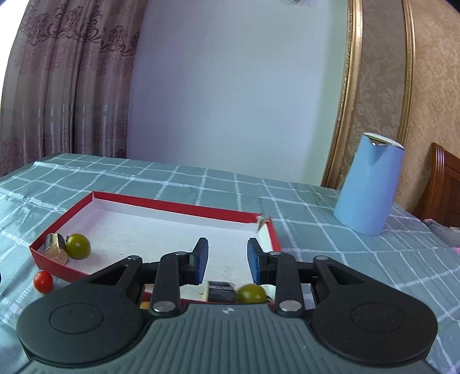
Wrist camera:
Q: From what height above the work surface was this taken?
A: 0.199 meters
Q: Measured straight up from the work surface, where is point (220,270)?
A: 0.000 meters
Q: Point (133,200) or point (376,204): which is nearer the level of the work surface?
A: point (133,200)
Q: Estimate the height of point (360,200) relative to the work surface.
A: 0.069 meters
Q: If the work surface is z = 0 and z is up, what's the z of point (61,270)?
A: 0.023 meters
